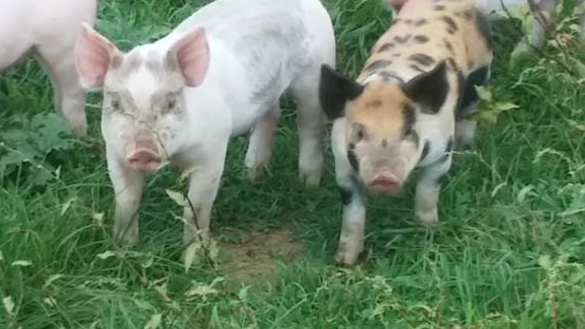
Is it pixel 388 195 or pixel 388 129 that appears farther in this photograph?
pixel 388 195

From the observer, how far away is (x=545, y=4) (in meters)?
5.20

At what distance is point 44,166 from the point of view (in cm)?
424

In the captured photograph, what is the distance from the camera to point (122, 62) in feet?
11.7

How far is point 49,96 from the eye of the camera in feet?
15.8

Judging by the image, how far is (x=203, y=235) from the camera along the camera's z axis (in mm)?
3511

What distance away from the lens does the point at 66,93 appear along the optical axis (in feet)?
14.9

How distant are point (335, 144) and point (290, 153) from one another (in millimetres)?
788

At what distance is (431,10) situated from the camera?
4.21m

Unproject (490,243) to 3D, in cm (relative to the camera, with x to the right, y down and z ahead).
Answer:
(65, 26, 390)

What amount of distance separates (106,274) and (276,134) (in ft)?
3.77

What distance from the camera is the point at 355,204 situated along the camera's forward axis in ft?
12.8

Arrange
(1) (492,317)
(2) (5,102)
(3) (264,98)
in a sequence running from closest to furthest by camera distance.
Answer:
(1) (492,317), (3) (264,98), (2) (5,102)

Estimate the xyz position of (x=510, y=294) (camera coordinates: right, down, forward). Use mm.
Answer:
(669, 398, 3631)

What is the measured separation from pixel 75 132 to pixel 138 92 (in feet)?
3.76

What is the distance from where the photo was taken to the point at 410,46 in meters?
4.04

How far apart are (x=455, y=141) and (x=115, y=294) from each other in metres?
1.54

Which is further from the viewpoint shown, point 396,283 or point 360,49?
point 360,49

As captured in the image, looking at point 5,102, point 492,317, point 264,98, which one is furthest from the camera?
point 5,102

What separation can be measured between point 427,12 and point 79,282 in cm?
156

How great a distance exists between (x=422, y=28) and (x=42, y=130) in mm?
1448

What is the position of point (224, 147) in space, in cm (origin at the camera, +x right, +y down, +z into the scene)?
(-22, -6, 381)

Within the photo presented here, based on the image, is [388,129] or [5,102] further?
[5,102]
